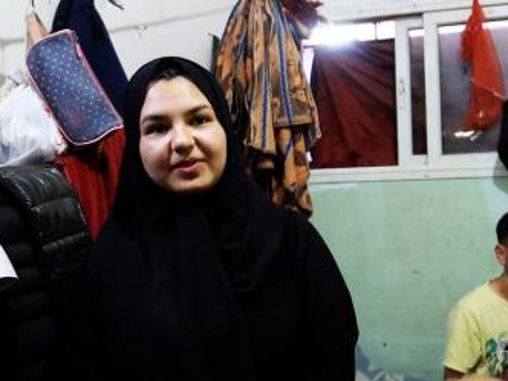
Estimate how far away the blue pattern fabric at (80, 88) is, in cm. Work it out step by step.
Opposite edges: (43, 37), (100, 140)
True size: about 31.3 cm
Size in pixels = sqrt((100 - 43)^2 + (140 - 37)^2) = 118 px
Focal length: about 580 px
Distance from the camera = focal length * true size / size in pixels = 580 * 31.3 / 118 = 153.8 cm
